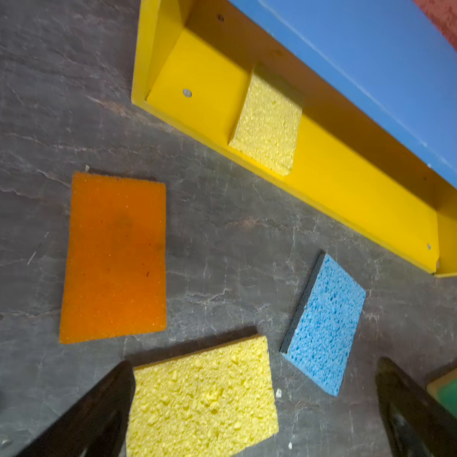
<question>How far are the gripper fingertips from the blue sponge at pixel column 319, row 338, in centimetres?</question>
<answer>~20.3 cm</answer>
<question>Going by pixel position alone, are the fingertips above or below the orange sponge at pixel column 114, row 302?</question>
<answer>below</answer>
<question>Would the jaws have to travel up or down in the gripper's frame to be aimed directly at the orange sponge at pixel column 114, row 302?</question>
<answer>down</answer>
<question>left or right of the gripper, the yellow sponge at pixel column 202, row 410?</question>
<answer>left</answer>
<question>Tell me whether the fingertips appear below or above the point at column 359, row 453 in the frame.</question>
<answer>above</answer>
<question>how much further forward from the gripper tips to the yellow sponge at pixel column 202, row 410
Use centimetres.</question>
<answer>~5.7 cm</answer>
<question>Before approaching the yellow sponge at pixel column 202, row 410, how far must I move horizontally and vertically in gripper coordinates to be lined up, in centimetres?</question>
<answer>4.1 cm to the left / 12.4 cm down</answer>
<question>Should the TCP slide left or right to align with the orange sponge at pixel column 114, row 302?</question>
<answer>left</answer>
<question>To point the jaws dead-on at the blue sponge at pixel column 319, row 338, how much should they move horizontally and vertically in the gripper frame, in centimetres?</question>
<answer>7.0 cm to the right / 13.7 cm down</answer>
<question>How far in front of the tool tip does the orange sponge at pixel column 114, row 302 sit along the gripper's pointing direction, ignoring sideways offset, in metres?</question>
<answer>~0.081 m</answer>
